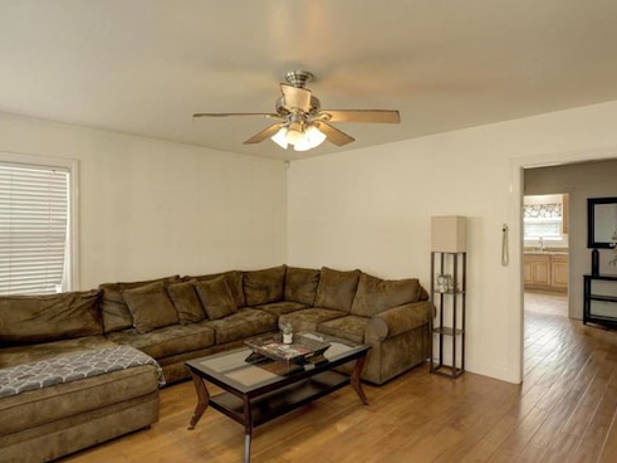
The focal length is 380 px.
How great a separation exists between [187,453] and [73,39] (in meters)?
2.60

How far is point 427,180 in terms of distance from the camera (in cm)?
428

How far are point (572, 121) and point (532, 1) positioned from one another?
1.94m

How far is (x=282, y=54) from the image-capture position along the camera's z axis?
7.72ft

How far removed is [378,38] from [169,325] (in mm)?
3296

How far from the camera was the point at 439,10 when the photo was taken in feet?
6.05

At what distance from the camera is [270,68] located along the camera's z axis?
2549mm

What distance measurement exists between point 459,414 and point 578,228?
463cm

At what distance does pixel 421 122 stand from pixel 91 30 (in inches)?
110

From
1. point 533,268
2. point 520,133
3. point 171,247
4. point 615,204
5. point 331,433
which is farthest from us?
point 533,268

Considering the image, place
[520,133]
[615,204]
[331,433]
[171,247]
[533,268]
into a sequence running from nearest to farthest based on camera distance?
1. [331,433]
2. [520,133]
3. [171,247]
4. [615,204]
5. [533,268]

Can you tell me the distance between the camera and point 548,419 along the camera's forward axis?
2841mm

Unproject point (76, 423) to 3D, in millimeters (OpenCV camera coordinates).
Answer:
(-1482, 1231, 2546)

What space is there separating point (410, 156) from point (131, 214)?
128 inches

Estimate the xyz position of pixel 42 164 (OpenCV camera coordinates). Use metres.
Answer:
(-2.55, -0.64, 3.88)

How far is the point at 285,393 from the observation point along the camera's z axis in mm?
2892

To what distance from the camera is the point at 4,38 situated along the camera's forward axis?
7.49ft

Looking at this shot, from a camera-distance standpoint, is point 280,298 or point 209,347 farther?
point 280,298

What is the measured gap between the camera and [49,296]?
3672 mm

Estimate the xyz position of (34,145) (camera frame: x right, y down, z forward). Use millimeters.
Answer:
(-2588, -815, 3845)

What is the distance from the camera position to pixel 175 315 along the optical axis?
4086mm

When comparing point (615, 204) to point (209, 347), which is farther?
point (615, 204)
